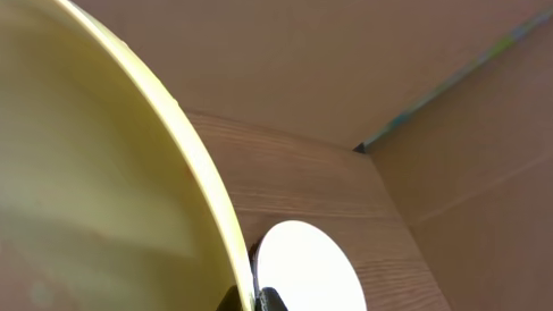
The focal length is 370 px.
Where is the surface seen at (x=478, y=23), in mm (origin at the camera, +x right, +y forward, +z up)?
(316, 607, 207)

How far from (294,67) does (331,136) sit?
0.753 ft

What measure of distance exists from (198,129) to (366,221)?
355 mm

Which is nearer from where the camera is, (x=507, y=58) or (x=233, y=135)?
(x=233, y=135)

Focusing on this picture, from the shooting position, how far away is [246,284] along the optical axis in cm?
8.1

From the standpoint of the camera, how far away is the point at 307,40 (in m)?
0.512

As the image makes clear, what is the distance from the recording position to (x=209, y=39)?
1.493ft

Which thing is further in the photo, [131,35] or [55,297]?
[131,35]

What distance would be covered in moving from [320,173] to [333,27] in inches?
10.45

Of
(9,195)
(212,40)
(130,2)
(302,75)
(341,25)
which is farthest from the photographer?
(302,75)

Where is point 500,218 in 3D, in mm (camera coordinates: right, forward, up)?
(395, 671, -112)

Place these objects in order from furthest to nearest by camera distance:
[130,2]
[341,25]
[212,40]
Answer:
[341,25] > [212,40] > [130,2]

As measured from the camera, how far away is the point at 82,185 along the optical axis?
11.3 centimetres

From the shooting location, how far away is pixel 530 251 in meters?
0.633

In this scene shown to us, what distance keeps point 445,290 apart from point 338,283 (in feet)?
1.104

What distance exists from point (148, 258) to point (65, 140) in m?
0.045

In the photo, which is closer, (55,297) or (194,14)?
(55,297)

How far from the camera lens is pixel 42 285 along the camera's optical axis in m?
0.124

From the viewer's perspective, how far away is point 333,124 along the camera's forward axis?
0.706m

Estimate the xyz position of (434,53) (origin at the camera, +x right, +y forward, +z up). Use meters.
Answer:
(0.259, 0.632, 0.167)

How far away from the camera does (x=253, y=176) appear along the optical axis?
21.58 inches

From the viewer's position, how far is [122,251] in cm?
11.3

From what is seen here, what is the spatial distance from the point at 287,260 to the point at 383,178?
0.447 meters
